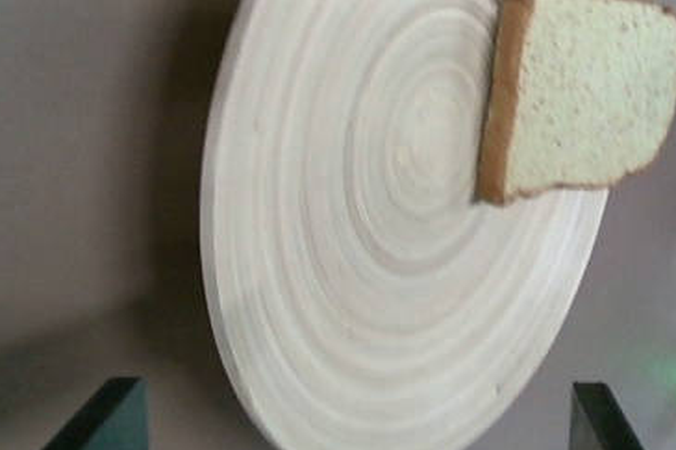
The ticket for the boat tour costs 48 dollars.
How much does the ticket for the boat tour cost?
48 dollars
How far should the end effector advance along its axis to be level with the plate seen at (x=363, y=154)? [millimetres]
139 mm
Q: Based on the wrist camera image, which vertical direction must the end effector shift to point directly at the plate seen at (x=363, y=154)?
up
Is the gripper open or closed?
The gripper is open.
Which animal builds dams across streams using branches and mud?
The beaver
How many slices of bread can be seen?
There is one slice of bread.
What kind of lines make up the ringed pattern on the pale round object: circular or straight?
Circular
